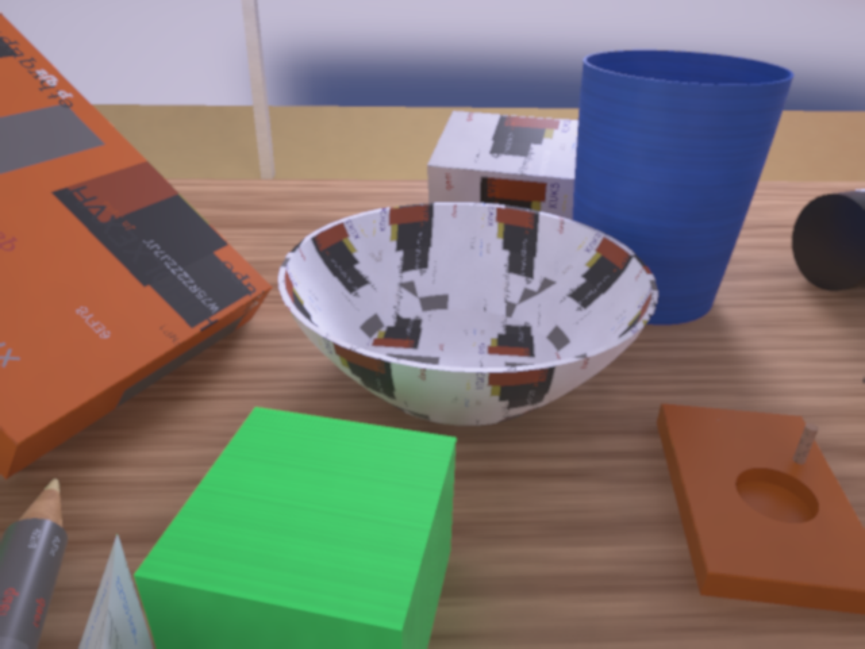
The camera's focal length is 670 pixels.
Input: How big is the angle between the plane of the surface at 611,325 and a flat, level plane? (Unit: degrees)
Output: approximately 55 degrees
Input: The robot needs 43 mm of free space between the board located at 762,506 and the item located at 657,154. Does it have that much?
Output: yes
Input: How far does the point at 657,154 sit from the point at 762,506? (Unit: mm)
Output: approximately 154 mm
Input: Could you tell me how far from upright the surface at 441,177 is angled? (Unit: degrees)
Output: approximately 13 degrees
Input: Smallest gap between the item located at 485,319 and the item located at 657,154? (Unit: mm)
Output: approximately 10 mm
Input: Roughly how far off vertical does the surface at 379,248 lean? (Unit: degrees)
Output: approximately 32 degrees
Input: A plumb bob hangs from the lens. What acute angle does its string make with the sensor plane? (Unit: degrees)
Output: approximately 30 degrees
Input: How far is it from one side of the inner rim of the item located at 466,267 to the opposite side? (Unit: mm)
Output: approximately 151 mm
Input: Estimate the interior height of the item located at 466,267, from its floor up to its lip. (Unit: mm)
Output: approximately 45 mm
